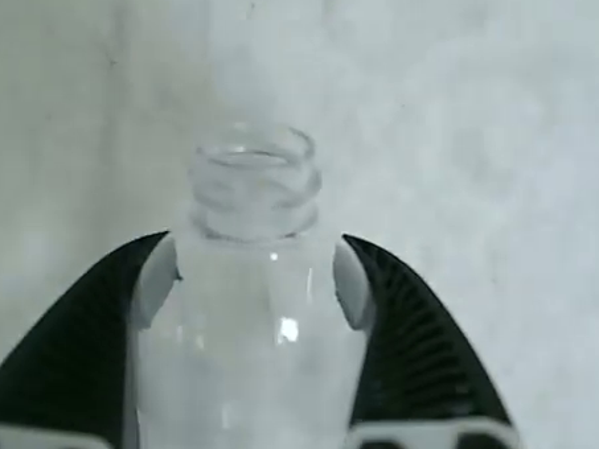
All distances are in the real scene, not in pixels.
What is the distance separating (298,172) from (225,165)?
0.74 inches

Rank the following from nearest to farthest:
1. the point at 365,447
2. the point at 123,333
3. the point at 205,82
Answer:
the point at 365,447 < the point at 123,333 < the point at 205,82

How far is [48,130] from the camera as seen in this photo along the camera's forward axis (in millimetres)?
149

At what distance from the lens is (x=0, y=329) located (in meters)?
0.160

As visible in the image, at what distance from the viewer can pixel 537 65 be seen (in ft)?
0.508

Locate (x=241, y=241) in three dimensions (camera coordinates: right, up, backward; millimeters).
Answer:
(-15, -4, -154)

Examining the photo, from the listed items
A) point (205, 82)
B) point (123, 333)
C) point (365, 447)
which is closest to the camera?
point (365, 447)

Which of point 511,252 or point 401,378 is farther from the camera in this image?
point 511,252

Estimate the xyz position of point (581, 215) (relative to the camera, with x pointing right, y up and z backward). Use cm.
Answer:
(7.5, 0.2, -16.5)

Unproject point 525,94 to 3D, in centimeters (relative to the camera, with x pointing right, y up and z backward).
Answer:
(5.8, 3.4, -15.6)

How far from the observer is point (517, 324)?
0.557ft

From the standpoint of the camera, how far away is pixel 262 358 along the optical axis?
0.164m

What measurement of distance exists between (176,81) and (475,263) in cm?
9.3

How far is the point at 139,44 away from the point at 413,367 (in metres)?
0.102

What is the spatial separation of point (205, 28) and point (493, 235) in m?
0.094

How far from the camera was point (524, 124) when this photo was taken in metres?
0.158

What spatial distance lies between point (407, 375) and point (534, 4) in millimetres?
106

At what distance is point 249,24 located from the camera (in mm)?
147

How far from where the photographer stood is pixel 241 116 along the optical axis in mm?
152

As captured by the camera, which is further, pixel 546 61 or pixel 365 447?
pixel 546 61

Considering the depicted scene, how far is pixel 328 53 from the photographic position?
150 mm

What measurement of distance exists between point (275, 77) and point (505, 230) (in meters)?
0.074

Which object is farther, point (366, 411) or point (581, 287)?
point (581, 287)
